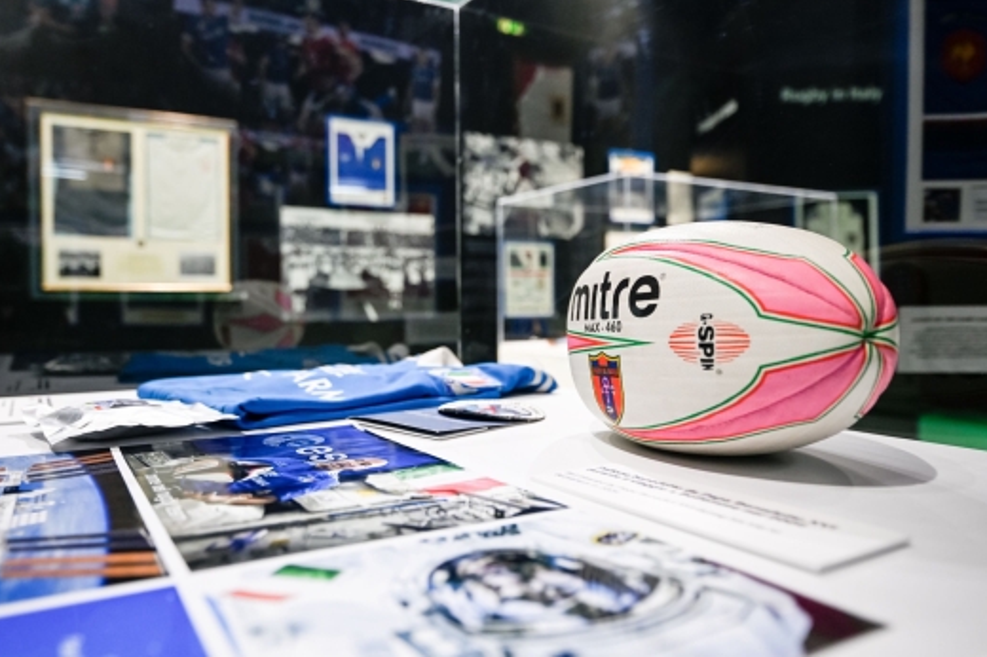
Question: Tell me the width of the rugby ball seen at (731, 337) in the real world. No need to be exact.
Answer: 18 centimeters

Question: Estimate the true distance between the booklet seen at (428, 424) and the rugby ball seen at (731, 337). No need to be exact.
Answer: 30 centimeters

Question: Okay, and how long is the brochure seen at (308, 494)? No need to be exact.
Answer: 29 centimeters

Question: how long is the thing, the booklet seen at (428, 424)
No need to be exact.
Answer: 17 centimeters

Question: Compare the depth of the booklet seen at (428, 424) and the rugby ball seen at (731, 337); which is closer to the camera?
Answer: the rugby ball

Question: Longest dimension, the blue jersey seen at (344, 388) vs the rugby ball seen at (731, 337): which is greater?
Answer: the blue jersey

